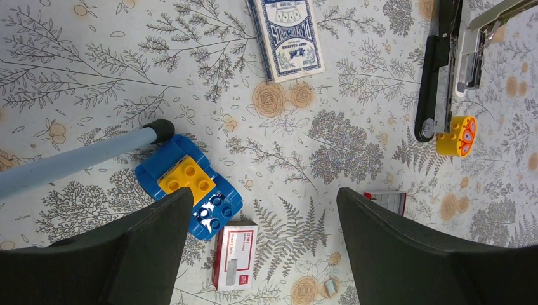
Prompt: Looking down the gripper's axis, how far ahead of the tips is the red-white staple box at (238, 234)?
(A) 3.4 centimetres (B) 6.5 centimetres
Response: (A)

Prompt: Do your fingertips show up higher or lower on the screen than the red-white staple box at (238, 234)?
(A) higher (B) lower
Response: (A)

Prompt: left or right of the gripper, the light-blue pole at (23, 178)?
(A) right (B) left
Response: (B)

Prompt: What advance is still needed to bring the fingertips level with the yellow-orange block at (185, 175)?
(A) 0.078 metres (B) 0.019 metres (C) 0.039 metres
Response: (C)

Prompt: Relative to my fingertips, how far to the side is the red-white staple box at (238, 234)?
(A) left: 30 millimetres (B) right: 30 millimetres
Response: (A)

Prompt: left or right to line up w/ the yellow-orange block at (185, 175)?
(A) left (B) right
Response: (A)

